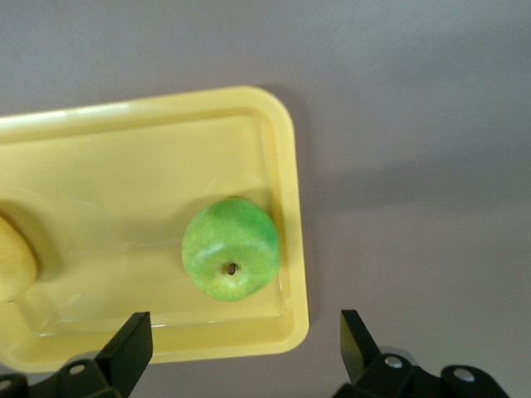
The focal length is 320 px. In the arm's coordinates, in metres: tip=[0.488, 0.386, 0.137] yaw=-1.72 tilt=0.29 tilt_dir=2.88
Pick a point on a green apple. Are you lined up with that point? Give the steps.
Green apple: pixel (231, 254)
Going straight down, the gripper lands at: (254, 242)
Gap right in the image ≈ -0.017 m
Gap up in the image ≈ -0.008 m
Image right, in the arm's axes = (cos(yaw), sin(yaw)) = (cos(-1.72), sin(-1.72)) = (-0.149, -0.989)
Image up, in the arm's axes = (-sin(yaw), cos(yaw)) = (0.989, -0.149)
Move = gap right · image right + gap up · image up = -0.017 · (-0.149, -0.989) + (-0.008) · (0.989, -0.149) = (-0.005, 0.018) m
Target = tip + move = (0.488, 0.386) + (-0.005, 0.018) = (0.483, 0.404) m
Length of the move = √((-0.005)² + 0.018²) = 0.019 m
Lined up (within 0.02 m)? 0.019 < 0.02, so yes
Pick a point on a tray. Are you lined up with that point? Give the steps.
Tray: pixel (105, 182)
Going straight down, the gripper lands at: (254, 242)
Gap right in the image ≈ -0.135 m
Gap up in the image ≈ 0.024 m
Image right, in the arm's axes = (cos(yaw), sin(yaw)) = (cos(-1.72), sin(-1.72)) = (-0.149, -0.989)
Image up, in the arm's axes = (-sin(yaw), cos(yaw)) = (0.989, -0.149)
Move = gap right · image right + gap up · image up = -0.135 · (-0.149, -0.989) + 0.024 · (0.989, -0.149) = (0.044, 0.130) m
Target = tip + move = (0.488, 0.386) + (0.044, 0.130) = (0.532, 0.516) m
Length of the move = √(0.044² + 0.130²) = 0.137 m
Lined up (within 0.02 m)? 0.137 ≥ 0.02, so no
